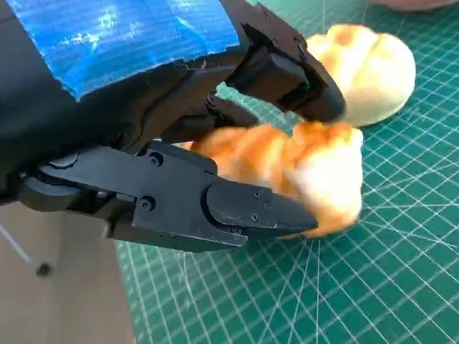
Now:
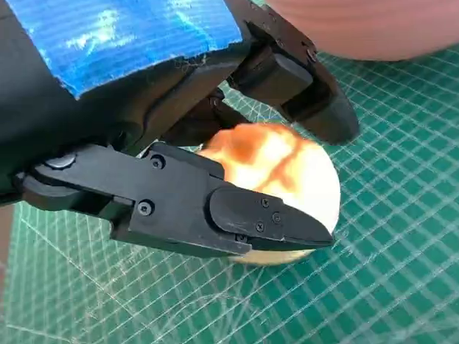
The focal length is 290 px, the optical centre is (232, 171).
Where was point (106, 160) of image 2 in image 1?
on the gripper
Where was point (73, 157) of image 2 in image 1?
on the gripper
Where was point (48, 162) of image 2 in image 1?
on the gripper
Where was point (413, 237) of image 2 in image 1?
out of view
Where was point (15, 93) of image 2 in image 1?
on the gripper
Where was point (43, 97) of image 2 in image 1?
on the gripper
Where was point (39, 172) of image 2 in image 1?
on the gripper
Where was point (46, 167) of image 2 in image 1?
on the gripper
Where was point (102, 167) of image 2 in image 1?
on the gripper
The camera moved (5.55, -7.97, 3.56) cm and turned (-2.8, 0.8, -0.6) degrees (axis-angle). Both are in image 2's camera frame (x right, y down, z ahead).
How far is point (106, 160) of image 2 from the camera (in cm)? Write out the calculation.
Same point in image 1: it moves with the camera, so can't triangulate
Estimated depth ≈ 6.8 cm
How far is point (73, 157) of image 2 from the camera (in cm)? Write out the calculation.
Same point in image 1: it moves with the camera, so can't triangulate
Estimated depth ≈ 6.3 cm
